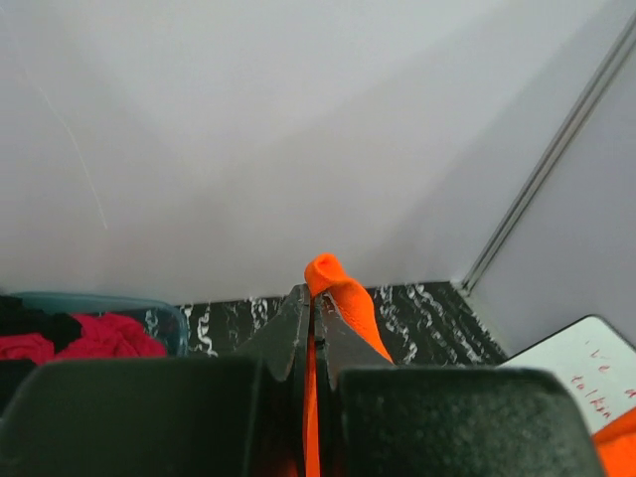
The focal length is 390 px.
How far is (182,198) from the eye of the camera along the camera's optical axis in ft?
2.281

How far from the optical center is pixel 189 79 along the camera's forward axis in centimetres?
56.6

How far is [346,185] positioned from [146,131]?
1.263 feet

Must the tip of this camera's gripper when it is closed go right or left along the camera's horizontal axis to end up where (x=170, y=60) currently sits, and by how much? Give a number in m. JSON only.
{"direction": "left", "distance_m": 0.208}

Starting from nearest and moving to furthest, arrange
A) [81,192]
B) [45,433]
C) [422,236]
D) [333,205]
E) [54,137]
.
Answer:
[45,433]
[54,137]
[81,192]
[333,205]
[422,236]

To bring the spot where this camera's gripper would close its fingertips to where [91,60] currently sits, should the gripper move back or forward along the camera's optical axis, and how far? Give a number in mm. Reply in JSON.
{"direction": "forward", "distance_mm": 362}

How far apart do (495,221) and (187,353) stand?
3.590ft

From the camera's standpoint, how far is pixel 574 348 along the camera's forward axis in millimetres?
832

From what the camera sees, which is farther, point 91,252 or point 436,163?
point 436,163

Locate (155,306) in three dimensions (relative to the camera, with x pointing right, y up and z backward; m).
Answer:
(-0.357, -0.140, -0.840)

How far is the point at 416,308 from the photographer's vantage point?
1038mm

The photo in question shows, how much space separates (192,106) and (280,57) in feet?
0.510

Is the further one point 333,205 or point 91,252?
point 333,205

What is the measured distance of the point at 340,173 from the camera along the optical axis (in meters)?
0.774

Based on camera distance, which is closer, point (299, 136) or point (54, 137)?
point (54, 137)

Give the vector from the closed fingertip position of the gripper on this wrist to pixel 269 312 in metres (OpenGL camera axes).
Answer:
(-0.115, -0.147, -0.766)

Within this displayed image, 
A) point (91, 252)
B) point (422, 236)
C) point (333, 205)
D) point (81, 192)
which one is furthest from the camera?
point (422, 236)

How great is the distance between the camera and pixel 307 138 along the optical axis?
697 millimetres

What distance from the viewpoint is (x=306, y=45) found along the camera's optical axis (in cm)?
58.8

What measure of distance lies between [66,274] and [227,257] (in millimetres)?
301

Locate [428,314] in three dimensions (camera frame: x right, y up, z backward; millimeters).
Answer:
(291, -193, -1031)

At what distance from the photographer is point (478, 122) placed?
79.9cm

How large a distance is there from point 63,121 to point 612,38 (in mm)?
1002

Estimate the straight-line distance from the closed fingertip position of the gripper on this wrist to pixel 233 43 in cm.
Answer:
52.1

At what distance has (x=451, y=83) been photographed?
28.18 inches

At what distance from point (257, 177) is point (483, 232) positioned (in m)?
0.672

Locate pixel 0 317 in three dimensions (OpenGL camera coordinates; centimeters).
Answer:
(-55.6, -13.1, -66.7)
